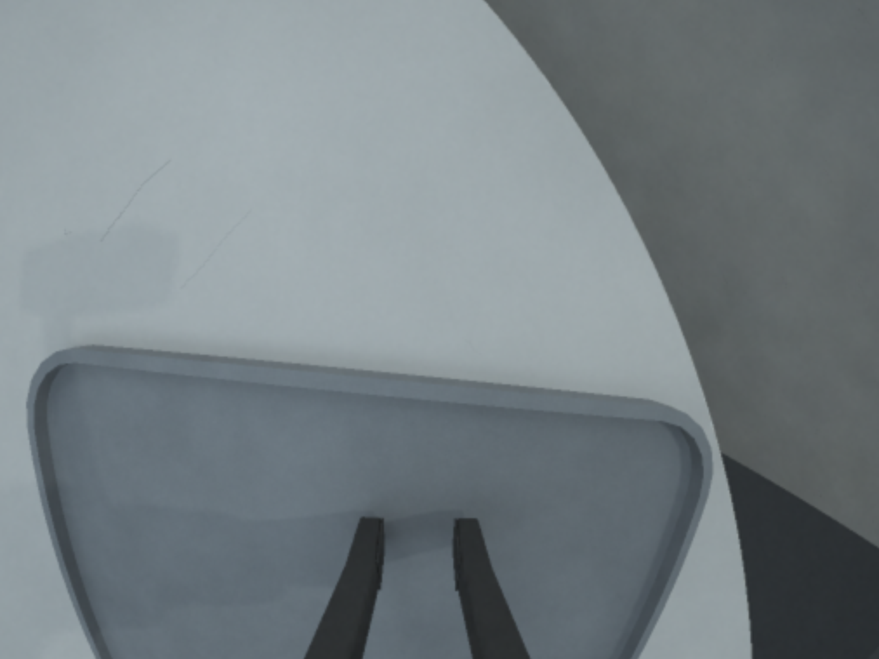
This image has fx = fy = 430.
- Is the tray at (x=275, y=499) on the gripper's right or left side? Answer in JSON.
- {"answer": "left"}
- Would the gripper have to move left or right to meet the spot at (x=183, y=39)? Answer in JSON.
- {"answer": "left"}
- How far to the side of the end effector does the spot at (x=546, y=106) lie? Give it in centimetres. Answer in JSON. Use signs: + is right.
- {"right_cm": 4.5}
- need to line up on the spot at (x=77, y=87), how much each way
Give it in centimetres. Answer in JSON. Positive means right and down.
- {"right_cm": -14.8, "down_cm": -18.3}
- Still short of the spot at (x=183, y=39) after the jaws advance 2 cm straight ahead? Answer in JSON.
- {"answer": true}
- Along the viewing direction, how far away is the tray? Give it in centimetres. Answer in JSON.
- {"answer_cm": 14.6}
